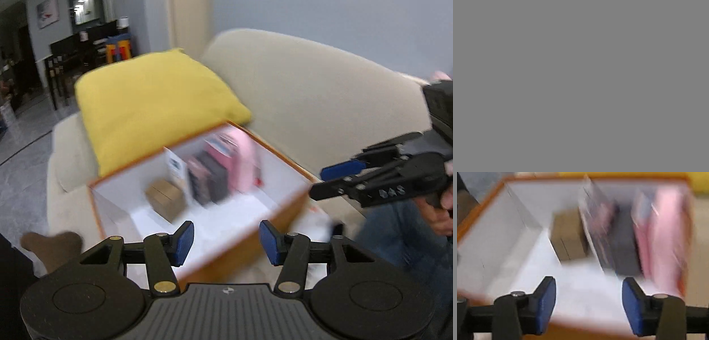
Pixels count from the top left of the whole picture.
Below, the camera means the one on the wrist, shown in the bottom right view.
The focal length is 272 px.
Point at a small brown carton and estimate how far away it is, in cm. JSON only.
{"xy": [569, 235], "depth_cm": 37.5}
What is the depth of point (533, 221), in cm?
47.0
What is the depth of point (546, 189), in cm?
41.1
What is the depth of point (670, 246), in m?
0.28
